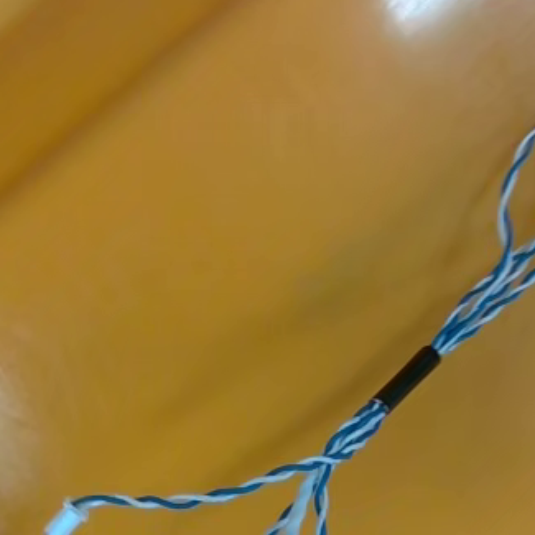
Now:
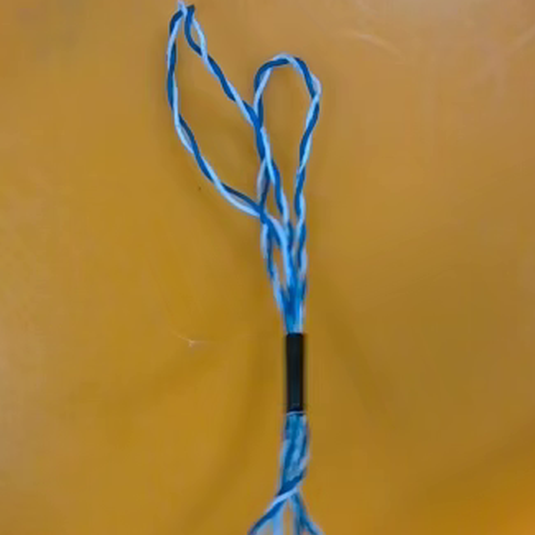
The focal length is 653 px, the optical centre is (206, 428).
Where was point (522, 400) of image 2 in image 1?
out of view
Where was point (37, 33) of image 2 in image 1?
[306, 295]
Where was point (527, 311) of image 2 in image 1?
out of view
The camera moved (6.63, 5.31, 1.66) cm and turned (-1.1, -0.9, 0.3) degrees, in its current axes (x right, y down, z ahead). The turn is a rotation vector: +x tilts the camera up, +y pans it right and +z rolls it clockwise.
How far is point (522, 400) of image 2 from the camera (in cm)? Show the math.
In image 1: out of view, so can't triangulate
Depth: about 17.8 cm
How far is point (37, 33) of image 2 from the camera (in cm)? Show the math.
In image 1: (306, 295)
Lens distortion: too large to triangulate
Depth: about 14.6 cm
